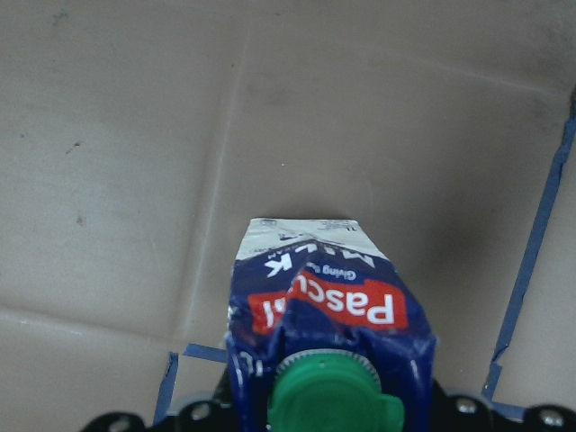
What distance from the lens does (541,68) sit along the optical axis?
11.18 inches

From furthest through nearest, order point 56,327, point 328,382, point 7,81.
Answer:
1. point 56,327
2. point 7,81
3. point 328,382

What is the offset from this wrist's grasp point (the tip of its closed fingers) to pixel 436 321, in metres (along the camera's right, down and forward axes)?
(0.095, 0.020, 0.147)

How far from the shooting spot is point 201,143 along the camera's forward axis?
0.932 ft

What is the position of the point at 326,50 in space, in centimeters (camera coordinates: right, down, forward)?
(2.2, -10.9, 27.8)

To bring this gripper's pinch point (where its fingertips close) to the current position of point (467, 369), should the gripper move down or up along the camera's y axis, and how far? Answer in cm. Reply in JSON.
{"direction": "down", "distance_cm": 5.8}

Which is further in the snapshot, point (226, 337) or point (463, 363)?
point (463, 363)

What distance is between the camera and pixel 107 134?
28.1cm

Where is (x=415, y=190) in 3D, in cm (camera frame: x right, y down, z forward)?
(8.6, -1.6, 29.3)

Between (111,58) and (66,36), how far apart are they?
0.032 m

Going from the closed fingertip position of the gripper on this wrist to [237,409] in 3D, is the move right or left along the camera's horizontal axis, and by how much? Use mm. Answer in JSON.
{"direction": "left", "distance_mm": 26}

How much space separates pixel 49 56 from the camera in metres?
0.273

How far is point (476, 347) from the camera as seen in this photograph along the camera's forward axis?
0.310 metres

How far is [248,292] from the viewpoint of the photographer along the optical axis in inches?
5.47

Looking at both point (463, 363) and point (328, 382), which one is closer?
point (328, 382)

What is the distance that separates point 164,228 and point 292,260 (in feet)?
0.524

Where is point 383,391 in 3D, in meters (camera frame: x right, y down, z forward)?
(0.026, 0.051, 0.119)

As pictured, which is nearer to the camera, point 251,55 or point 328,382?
point 328,382

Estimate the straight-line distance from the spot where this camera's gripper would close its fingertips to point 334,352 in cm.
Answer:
5.0

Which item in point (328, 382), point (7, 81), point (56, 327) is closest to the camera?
point (328, 382)

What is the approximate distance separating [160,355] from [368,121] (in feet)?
0.737

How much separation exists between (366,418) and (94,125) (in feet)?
0.841

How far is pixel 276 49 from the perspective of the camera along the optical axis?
0.277 metres

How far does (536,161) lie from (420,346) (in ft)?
0.767

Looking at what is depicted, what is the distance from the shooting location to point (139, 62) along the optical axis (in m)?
0.276

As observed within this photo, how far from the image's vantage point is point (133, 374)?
1.000ft
